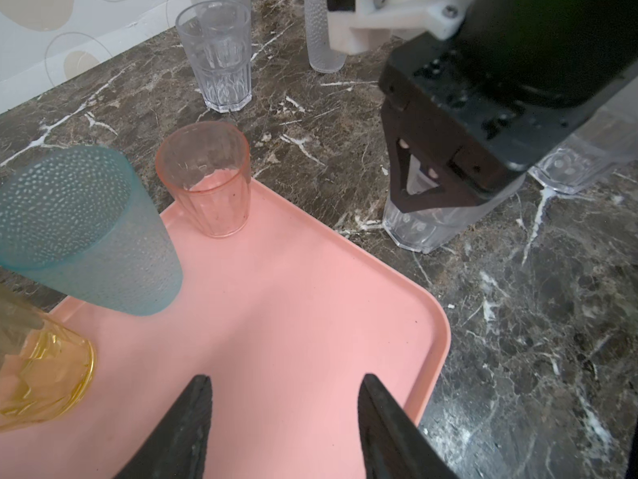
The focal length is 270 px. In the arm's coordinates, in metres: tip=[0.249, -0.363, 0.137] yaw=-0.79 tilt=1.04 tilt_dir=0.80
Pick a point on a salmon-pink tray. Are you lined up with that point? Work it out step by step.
Salmon-pink tray: at (290, 314)
Spot straight below the gripper: (285, 410)
Error right in the image ≈ 0.005 m
Error up in the image ≈ 0.065 m
Image right, in the arm's axes = (cos(yaw), sin(yaw)) = (cos(-0.79), sin(-0.79)) = (0.704, -0.710)
Image up, in the arm's axes = (-sin(yaw), cos(yaw)) = (0.710, 0.704)
Move = error right * image right + error up * image up = 0.005 * (0.704, -0.710) + 0.065 * (0.710, 0.704) = (0.050, 0.042) m
Target = tip + move = (0.249, -0.363) + (0.050, 0.042) = (0.299, -0.321) m
Length of the move = sqrt(0.050^2 + 0.042^2) = 0.065 m
Lined up (within 0.02 m)? 0.065 >= 0.02, so no
